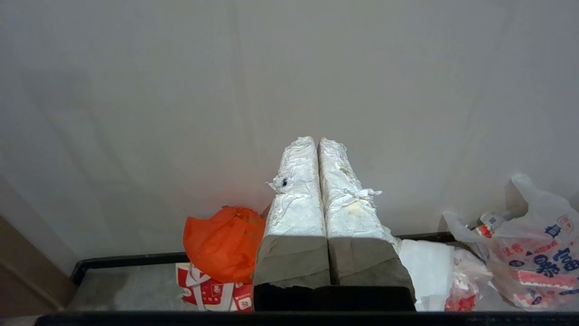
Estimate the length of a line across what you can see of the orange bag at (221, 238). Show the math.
Physical size ≈ 18.4 cm
Endpoints: (212, 278), (229, 207)
Size in the image = √((229 - 212)² + (278 - 207)²) = 73 px
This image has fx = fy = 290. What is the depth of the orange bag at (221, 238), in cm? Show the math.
Distance = focal length × physical size / size in the image = 290 × 18.4 / 73 = 73.1 cm
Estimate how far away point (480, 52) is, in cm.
58.0
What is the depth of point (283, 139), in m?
0.698
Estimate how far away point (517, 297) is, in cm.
78.1
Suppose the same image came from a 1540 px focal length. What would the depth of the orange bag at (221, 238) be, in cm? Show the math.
Distance = focal length × physical size / size in the image = 1540 × 18.4 / 73 = 388.2 cm
